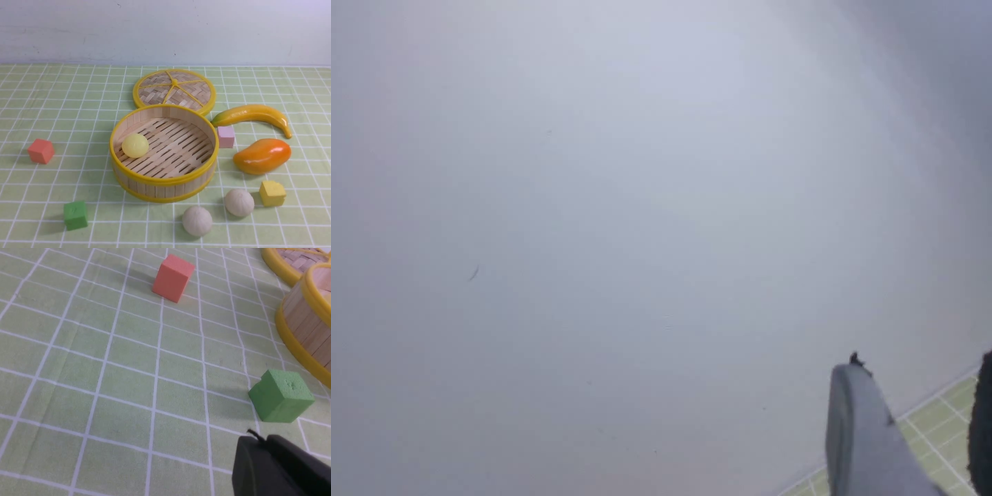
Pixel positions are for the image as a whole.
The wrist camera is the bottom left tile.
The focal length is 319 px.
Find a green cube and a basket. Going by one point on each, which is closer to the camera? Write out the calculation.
Green cube: pixel (281, 396), depth ≈ 27.0 cm
Basket: pixel (315, 336), depth ≈ 35.7 cm
Compare the depths: 27.0 < 35.7
Closer: green cube
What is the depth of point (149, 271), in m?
0.41
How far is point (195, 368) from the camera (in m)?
0.31
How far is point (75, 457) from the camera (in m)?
0.21
